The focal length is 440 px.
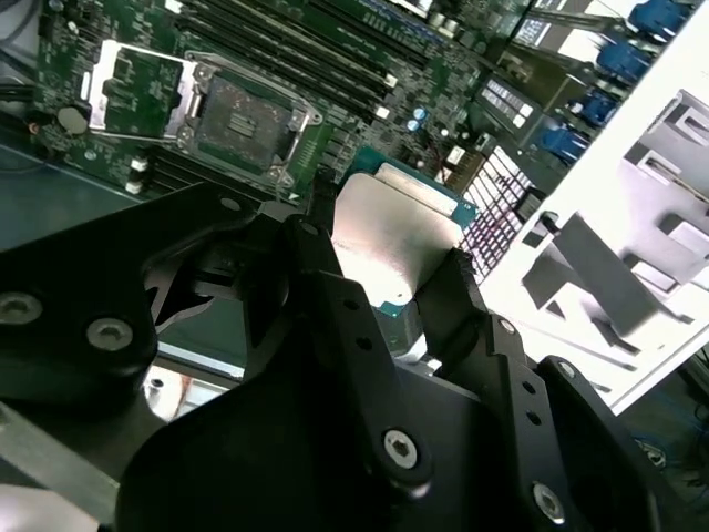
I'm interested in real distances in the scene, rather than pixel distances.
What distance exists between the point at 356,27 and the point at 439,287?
221 mm

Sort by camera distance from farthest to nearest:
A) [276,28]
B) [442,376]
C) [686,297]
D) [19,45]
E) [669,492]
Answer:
[686,297] > [19,45] > [276,28] > [442,376] > [669,492]

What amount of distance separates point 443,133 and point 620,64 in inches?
5.27

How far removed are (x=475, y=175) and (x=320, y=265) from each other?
242mm

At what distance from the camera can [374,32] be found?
0.957 feet

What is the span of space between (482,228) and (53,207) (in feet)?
0.946

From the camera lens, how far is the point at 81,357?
0.057 m

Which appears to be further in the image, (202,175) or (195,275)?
(202,175)

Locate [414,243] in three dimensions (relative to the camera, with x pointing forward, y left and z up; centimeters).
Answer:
(15.0, -2.1, 0.7)

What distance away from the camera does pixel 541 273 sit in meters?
0.407

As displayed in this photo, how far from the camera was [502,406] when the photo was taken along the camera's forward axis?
8.4 cm

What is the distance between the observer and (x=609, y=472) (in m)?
0.086

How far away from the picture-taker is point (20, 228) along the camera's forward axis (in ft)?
0.894

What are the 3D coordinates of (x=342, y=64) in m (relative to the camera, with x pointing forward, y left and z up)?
(0.302, 0.007, 0.137)

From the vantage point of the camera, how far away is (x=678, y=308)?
17.83 inches

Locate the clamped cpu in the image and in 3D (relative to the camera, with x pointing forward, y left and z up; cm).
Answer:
(388, 237), at (15.1, -1.2, 0.9)

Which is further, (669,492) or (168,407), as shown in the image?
(168,407)

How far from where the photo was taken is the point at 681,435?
187.0 cm
